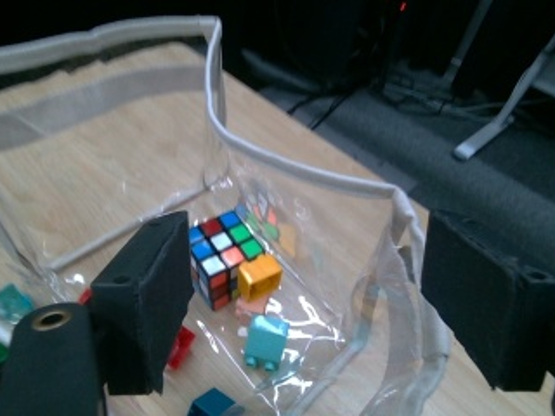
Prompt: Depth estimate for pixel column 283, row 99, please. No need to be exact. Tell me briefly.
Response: 1.8 meters from the camera.

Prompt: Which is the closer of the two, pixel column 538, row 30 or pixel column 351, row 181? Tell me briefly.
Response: Going with pixel column 351, row 181.

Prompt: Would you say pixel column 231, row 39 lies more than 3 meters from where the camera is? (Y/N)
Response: N

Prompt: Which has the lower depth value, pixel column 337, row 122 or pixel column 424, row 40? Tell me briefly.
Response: Pixel column 337, row 122, it seems.

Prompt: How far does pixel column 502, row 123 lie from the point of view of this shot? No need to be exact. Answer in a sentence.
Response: It's 1.7 meters away.

